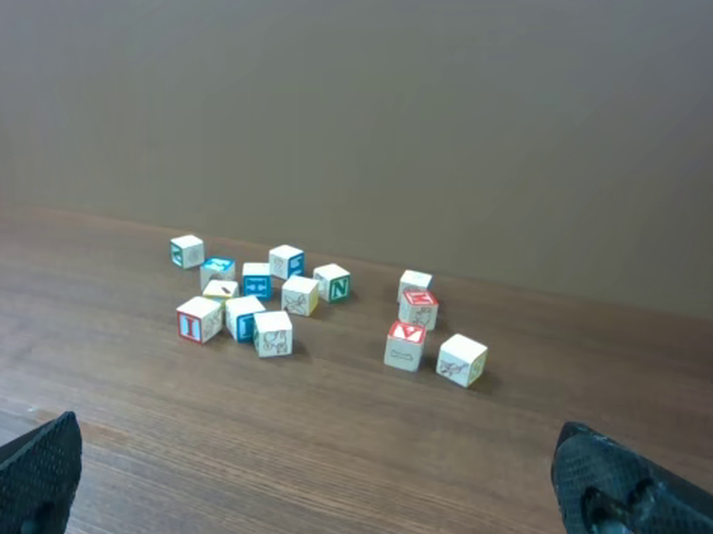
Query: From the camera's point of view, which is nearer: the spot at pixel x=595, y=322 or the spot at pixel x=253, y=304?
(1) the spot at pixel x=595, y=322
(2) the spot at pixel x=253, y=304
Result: 2
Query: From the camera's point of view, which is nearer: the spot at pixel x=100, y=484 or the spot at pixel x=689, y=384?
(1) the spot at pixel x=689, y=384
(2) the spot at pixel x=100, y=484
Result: 2
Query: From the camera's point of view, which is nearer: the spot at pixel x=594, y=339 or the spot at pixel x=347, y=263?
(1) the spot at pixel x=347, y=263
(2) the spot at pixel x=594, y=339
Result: 2
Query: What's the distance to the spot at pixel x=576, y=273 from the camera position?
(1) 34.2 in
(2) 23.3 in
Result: 2
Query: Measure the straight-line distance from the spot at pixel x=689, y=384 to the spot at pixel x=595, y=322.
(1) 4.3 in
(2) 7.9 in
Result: 1
